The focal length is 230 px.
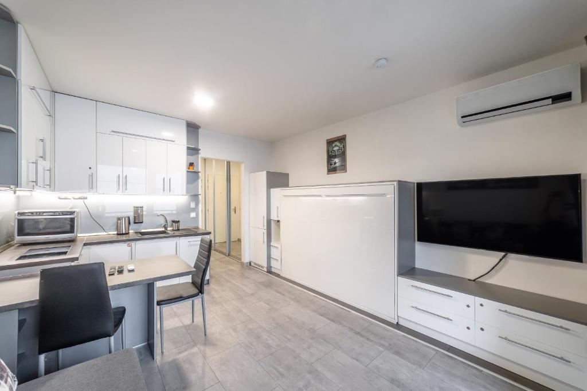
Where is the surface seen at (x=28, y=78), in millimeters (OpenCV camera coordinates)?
(-2073, -921, 1808)

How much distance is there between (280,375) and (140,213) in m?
3.15

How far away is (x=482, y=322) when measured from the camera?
2059 millimetres

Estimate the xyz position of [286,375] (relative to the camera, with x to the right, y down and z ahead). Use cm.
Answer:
(-6, 151, 193)

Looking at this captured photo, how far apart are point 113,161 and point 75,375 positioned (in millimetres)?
2966

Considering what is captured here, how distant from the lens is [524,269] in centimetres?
216

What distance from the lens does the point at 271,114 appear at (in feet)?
11.7

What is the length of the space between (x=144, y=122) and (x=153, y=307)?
271cm

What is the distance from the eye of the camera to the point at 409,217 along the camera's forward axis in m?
2.78

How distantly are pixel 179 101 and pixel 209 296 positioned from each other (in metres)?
2.79

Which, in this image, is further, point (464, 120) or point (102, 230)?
point (102, 230)

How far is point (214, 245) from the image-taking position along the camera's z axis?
686cm

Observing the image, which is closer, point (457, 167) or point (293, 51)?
point (293, 51)

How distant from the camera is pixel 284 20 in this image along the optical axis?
5.55 ft

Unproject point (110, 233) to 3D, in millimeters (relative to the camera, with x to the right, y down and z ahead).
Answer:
(-2736, 574, 3445)

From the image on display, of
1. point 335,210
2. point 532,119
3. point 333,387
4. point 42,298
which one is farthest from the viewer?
point 335,210

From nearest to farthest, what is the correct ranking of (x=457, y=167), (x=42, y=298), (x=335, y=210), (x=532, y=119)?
(x=42, y=298) → (x=532, y=119) → (x=457, y=167) → (x=335, y=210)

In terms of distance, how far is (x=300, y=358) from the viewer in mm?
2133

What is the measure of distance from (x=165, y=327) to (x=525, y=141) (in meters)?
4.20

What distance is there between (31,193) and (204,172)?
3.79 metres

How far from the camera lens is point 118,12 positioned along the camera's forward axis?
1.61m

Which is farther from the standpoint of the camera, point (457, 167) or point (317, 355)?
point (457, 167)

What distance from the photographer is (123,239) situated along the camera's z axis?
3123 millimetres
